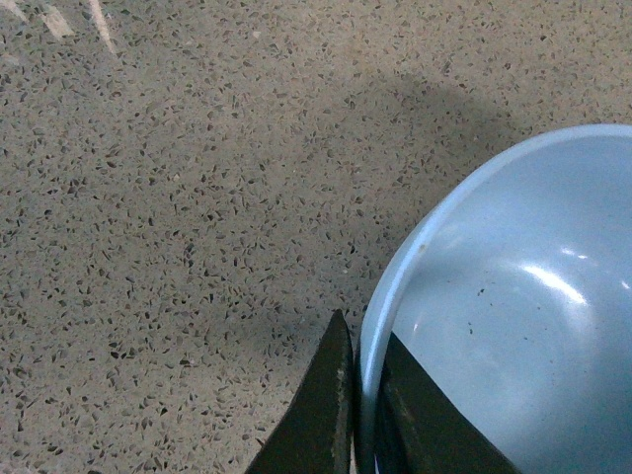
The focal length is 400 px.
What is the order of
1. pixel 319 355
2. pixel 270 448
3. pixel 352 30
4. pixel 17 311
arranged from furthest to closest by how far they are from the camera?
1. pixel 352 30
2. pixel 17 311
3. pixel 319 355
4. pixel 270 448

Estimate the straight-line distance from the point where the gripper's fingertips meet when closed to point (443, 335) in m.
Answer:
0.04

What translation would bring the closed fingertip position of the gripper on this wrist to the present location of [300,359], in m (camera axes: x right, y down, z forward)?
(-0.014, 0.020, 0.037)

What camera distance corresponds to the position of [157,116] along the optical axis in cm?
14.3

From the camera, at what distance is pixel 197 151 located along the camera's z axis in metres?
0.14

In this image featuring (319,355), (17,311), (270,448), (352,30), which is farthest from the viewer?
(352,30)

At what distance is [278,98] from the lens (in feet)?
0.50

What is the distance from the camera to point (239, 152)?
14.6 cm

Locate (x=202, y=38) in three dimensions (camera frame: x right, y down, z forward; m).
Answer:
(-0.044, -0.079, 0.151)

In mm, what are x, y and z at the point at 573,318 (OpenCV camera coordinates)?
(88, 26, 133)

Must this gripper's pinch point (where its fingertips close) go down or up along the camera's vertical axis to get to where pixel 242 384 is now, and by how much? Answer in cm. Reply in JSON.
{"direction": "down", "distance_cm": 2.7}

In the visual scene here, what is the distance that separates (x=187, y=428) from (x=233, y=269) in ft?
0.18

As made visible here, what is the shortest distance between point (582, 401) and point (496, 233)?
6.5 cm

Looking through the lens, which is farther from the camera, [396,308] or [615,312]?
[615,312]

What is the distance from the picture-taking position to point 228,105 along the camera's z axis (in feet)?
0.49

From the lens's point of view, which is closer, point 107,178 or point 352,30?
point 107,178

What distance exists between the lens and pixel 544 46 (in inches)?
7.01

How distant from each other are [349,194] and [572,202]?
0.07m

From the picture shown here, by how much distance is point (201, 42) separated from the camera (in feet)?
0.49

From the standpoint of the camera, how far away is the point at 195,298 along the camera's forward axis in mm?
136

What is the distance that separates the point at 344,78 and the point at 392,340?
0.11 m

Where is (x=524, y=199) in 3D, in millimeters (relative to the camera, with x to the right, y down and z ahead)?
(62, -13, 116)

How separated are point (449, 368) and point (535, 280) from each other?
0.137 feet

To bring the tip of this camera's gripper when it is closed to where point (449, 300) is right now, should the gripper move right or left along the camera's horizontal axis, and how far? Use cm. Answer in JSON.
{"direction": "right", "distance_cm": 3.5}

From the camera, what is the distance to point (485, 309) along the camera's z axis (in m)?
0.13

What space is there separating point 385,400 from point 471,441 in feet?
0.05

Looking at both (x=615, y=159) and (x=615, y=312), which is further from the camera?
(x=615, y=312)
